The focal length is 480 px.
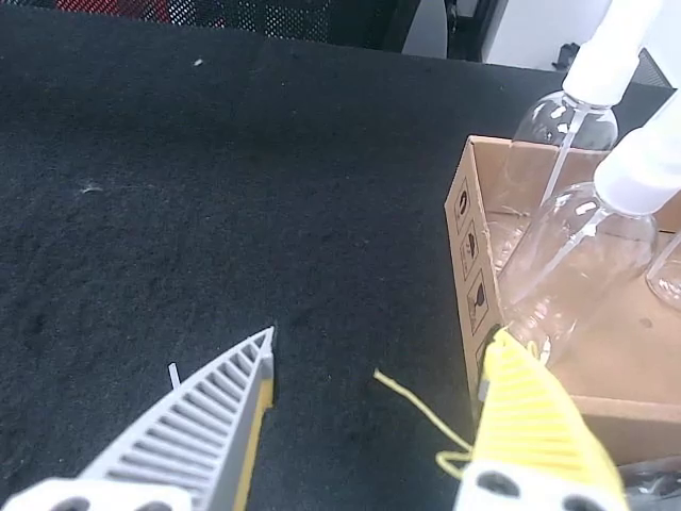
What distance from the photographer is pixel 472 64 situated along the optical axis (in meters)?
0.40

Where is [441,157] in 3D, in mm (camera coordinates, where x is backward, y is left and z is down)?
(-324, -76, -62)

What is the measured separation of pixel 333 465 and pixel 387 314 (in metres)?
0.08

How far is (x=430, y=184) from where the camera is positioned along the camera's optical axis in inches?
12.06

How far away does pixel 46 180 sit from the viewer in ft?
0.93

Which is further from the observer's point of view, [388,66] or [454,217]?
[388,66]

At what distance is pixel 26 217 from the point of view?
26.5 centimetres

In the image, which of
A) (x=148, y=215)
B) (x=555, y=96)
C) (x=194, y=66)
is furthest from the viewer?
(x=194, y=66)

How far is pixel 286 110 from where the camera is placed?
0.34m

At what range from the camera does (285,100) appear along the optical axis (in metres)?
0.35

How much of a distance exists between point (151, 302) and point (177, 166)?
0.10 m

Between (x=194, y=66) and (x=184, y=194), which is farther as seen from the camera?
(x=194, y=66)

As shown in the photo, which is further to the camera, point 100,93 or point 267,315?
point 100,93

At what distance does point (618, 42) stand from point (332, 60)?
0.810ft

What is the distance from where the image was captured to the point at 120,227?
0.27m

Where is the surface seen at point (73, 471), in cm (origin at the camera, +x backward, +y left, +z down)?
(-18.8, 9.9, 8.6)

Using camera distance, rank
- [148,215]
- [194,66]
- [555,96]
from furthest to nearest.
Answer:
[194,66], [148,215], [555,96]

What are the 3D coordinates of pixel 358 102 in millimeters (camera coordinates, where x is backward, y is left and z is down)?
(-356, -22, -108)

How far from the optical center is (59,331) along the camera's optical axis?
0.738 ft

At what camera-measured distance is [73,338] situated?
8.80 inches

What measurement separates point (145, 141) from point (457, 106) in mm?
222

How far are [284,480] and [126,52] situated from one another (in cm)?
33.4

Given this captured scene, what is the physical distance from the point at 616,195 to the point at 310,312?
14.1 cm
